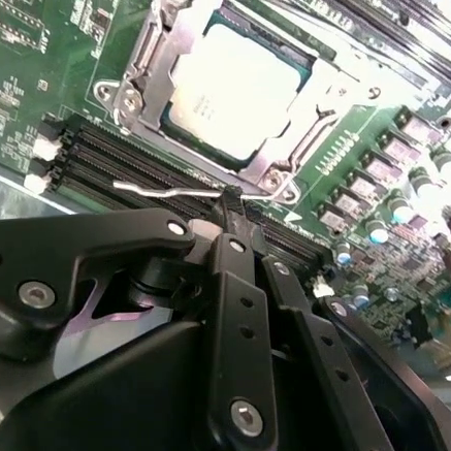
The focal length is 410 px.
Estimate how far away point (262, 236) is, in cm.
13.9
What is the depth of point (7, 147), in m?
0.199
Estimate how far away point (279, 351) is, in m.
0.095
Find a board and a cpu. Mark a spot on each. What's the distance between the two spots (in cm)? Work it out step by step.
Board: pixel (6, 62), depth ≈ 17.2 cm
Cpu: pixel (229, 87), depth ≈ 15.7 cm
Difference in the image plane ≈ 9.5 cm
Depth difference = 17.2 - 15.7 = 1.5 cm
Straight-line distance = sqrt(difference in the image plane^2 + depth difference^2) = sqrt(9.5^2 + 1.5^2) = 9.6 cm
